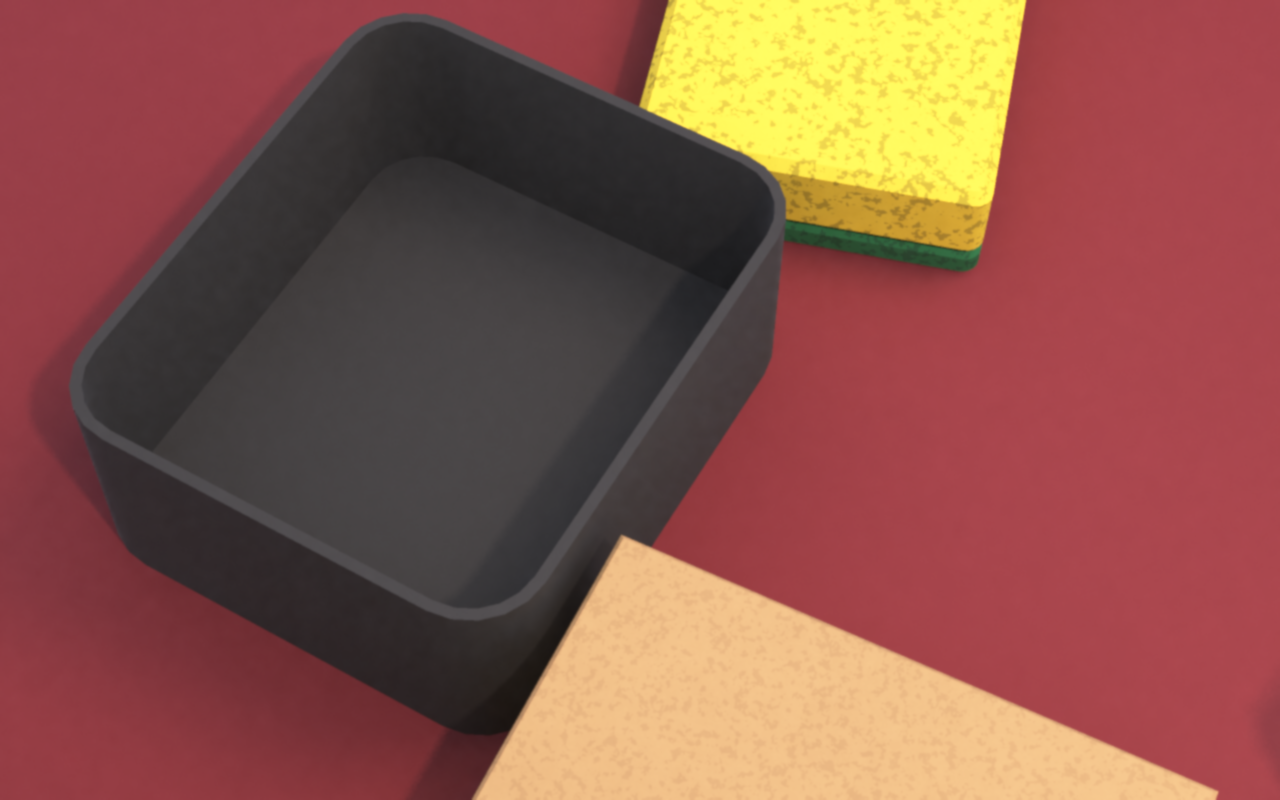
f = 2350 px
### Please report the distance between the lens and the tray near (x=434, y=362). A rough figure will do.
0.45 m

### Depth comparison between pixel (x=624, y=685) and pixel (x=403, y=256): which is farther?
Pixel (x=403, y=256)

### Answer this for the image: pixel (x=834, y=682) closer to the camera than pixel (x=847, y=212)? Write 1 for yes and 0 for no.
1

### How far is pixel (x=967, y=554) from me, looking through this camera? A rough figure will do.
0.43 m

### For this image, determine the depth of pixel (x=942, y=429). A rough figure will do.
0.44 m

### What's the distance to pixel (x=382, y=211) from the camera position? A rough figure will do.
0.47 m

